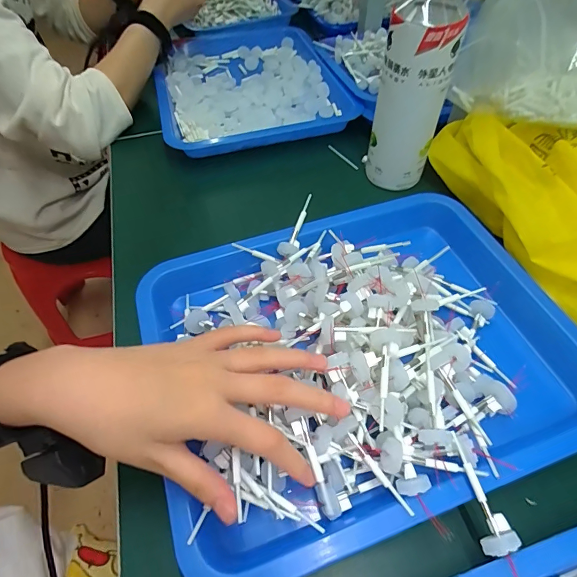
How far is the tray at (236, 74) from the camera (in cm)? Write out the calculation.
Edge pixels: (163, 139), (361, 105)
Real size ≈ 30.7 cm
Size in pixels = sqrt((361 - 163)^2 + (139 - 105)^2) = 201 px
Focal length ≈ 390 px
Distance = focal length * real size / size in pixels = 390 * 30.7 / 201 = 59.6 cm
